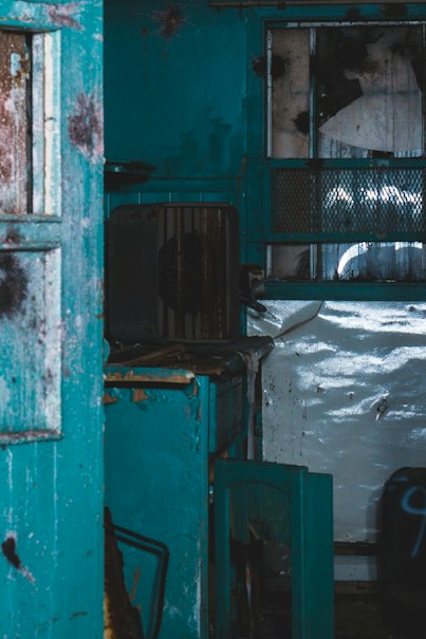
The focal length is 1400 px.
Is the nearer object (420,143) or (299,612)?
(299,612)

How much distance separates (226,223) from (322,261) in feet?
2.92

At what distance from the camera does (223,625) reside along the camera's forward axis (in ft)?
14.2

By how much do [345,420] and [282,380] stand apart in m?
0.30

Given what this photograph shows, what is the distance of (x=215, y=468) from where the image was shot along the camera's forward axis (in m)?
4.28

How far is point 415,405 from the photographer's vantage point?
5.80 meters

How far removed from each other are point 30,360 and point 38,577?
0.38 metres

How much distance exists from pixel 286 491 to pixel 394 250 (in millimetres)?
1930

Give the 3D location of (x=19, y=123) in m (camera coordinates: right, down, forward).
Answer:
(-0.35, -0.35, 2.48)

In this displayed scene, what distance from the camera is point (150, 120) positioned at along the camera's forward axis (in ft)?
19.3

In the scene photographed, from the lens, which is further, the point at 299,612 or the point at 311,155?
the point at 311,155

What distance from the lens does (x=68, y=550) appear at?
2.48 metres

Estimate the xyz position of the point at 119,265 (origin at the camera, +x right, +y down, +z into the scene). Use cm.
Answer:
(-34, -20, 517)

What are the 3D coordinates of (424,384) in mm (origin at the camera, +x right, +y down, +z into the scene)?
(860, 267, 5800)

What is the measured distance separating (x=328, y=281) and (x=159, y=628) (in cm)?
215

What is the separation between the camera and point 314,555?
4239 millimetres

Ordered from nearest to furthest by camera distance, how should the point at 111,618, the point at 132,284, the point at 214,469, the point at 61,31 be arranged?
the point at 61,31, the point at 111,618, the point at 214,469, the point at 132,284

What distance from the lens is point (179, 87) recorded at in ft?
19.2

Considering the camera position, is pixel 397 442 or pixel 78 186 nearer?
pixel 78 186

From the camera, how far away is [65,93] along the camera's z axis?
247cm

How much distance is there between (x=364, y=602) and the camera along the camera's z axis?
563 cm

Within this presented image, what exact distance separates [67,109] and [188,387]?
1.74m

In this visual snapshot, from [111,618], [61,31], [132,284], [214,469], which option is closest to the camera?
[61,31]
